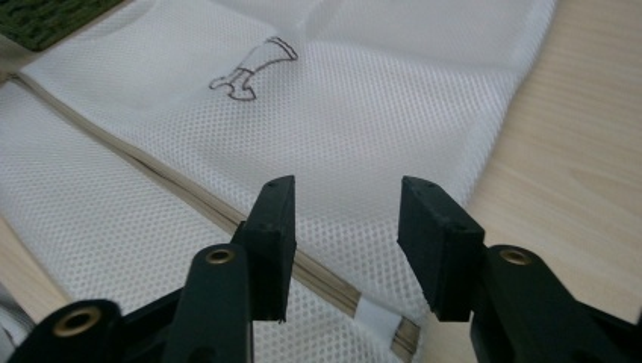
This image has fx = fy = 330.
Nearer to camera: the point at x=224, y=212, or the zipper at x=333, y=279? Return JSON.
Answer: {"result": "zipper at x=333, y=279"}
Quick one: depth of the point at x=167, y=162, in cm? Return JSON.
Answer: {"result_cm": 23.1}
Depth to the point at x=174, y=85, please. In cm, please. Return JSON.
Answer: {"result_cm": 27.7}
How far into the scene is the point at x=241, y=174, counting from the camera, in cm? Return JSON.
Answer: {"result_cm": 22.0}
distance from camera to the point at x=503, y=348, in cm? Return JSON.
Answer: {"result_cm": 6.1}
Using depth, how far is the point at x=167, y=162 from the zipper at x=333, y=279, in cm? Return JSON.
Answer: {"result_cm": 14.2}
